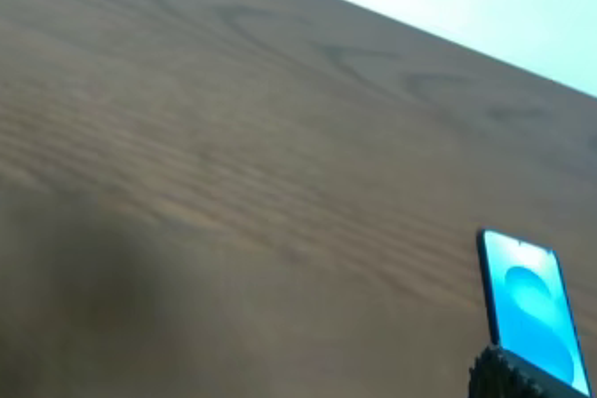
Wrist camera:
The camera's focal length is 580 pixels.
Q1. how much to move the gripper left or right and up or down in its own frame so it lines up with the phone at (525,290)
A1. You'd move 24.7 centimeters to the right and 21.4 centimeters down.

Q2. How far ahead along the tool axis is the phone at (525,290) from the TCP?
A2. About 30.1 centimeters.

